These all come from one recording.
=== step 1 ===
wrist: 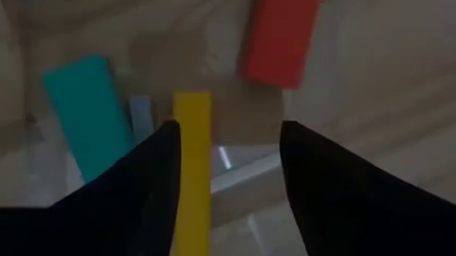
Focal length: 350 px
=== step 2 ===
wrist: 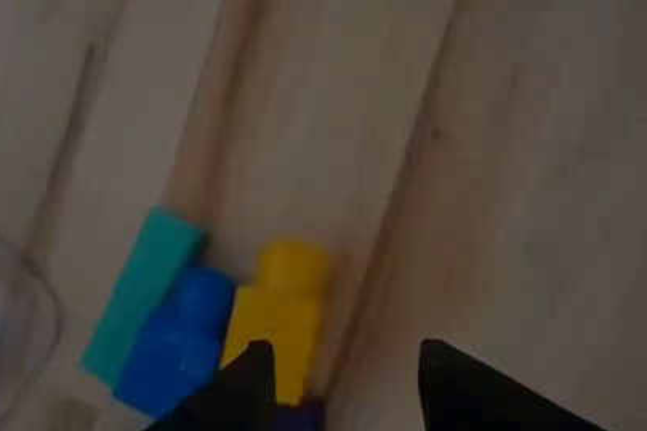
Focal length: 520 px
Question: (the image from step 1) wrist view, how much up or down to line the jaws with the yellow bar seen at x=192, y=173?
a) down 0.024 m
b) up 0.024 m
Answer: a

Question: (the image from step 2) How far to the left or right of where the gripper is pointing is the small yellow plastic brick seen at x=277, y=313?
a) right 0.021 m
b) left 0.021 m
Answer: b

